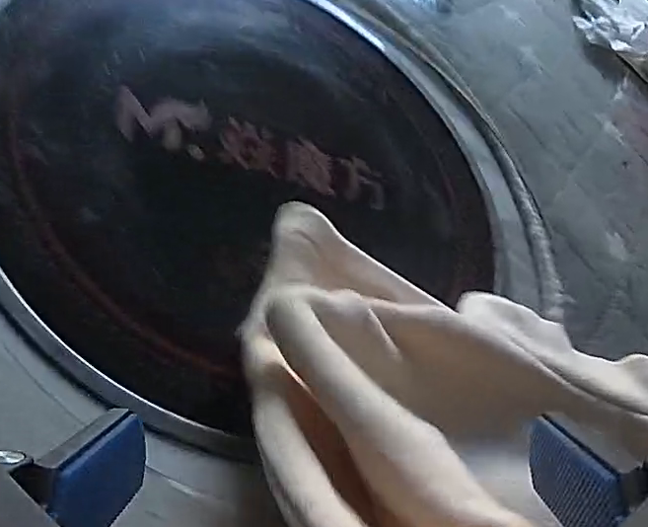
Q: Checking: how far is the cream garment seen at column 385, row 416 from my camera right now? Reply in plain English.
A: 178mm, roughly.
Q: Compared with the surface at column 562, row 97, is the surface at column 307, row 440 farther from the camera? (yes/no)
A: No.
